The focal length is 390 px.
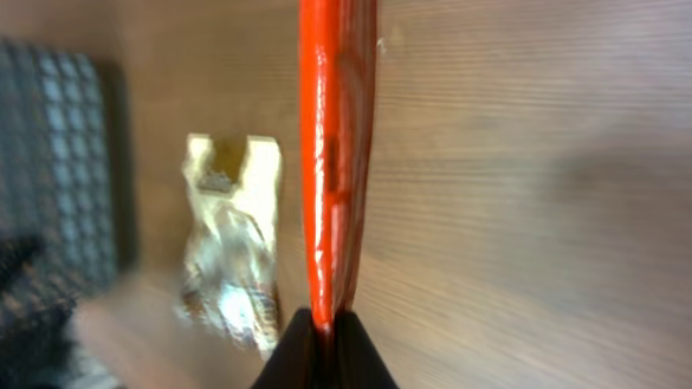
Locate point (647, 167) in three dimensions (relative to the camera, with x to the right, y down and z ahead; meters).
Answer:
(0.169, -0.015, 0.220)

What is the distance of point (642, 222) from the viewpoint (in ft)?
0.74

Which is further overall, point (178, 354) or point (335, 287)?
point (178, 354)

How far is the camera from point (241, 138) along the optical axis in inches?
16.27

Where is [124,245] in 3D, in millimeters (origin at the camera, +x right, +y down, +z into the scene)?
(-343, 79, 580)

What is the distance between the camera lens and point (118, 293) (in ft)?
2.19

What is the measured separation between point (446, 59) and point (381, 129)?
72mm

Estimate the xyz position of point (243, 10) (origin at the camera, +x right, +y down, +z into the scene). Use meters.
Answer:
(-0.105, -0.188, 0.383)

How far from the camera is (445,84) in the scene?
0.28m

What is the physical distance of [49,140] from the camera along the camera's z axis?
46.2cm

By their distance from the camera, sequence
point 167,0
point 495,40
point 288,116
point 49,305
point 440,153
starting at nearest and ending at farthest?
point 495,40 < point 440,153 < point 288,116 < point 167,0 < point 49,305

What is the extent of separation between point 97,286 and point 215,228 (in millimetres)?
268

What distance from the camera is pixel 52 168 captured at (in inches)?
18.36

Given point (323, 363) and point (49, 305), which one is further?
point (49, 305)

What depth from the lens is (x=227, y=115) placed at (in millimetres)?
421

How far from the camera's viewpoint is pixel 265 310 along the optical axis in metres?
0.41

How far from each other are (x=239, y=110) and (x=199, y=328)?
31.3cm

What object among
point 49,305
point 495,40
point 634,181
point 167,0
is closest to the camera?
point 634,181

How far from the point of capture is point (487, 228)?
0.28 metres

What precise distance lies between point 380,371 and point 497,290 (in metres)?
0.24

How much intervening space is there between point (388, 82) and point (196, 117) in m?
0.26

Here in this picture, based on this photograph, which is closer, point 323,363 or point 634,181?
point 323,363

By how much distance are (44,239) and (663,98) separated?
2.039 feet
